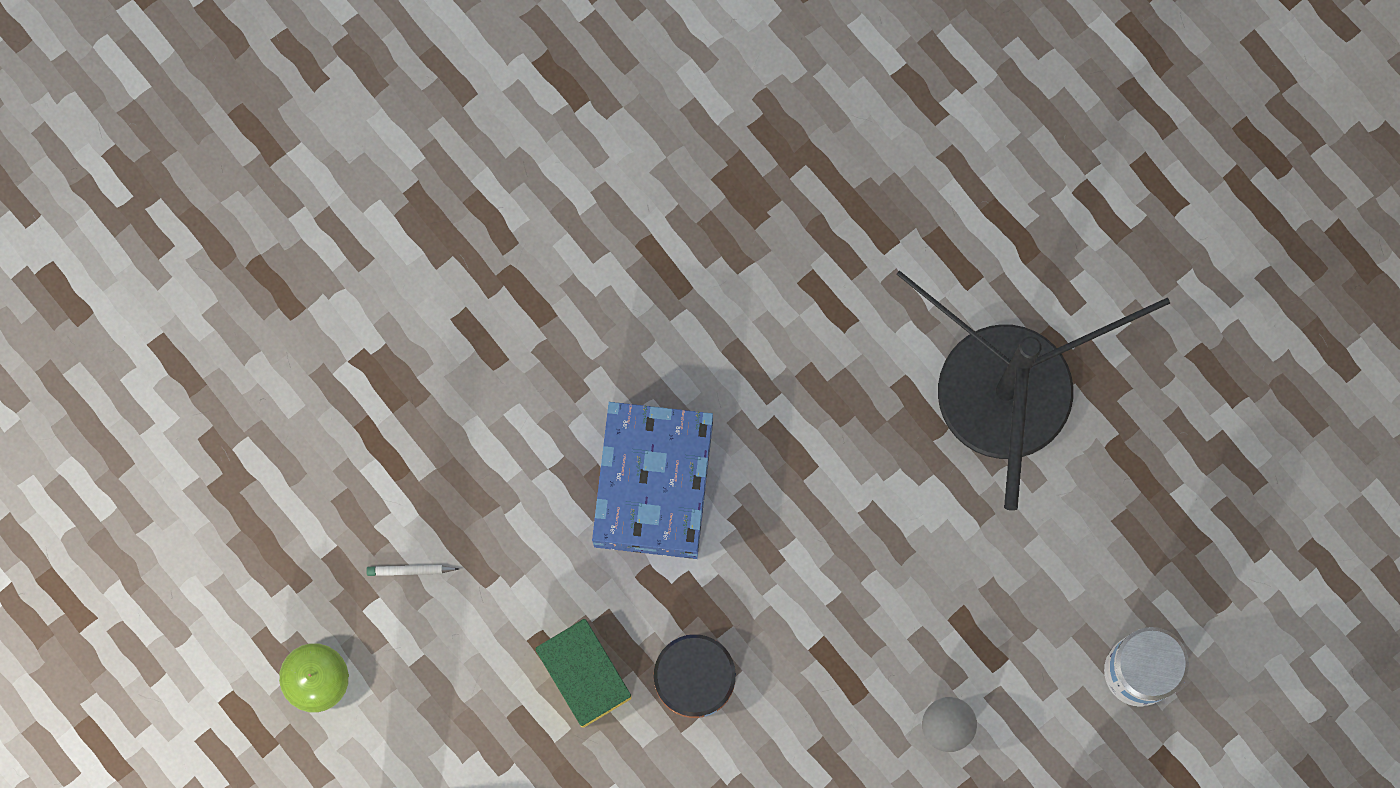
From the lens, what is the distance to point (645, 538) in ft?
11.433

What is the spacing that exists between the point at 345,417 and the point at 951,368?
64.1 centimetres

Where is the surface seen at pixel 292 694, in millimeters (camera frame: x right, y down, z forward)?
(-418, 308, 3475)

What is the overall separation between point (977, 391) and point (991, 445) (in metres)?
0.059

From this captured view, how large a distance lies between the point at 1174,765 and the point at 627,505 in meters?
0.630

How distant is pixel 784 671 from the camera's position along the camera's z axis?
11.592ft

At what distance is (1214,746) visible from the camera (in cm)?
352.0

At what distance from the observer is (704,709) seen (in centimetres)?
349.3

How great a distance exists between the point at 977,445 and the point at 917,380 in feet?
0.312

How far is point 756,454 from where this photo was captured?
11.708 ft

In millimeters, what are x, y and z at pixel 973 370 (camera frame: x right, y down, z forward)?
(288, -25, 3568)

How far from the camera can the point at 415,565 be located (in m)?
3.545

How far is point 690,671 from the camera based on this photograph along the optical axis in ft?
11.478

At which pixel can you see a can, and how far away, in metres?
(1146, 666), 3.423 metres

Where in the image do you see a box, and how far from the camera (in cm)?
(652,480), 349.4 cm

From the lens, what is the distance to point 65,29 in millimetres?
3641
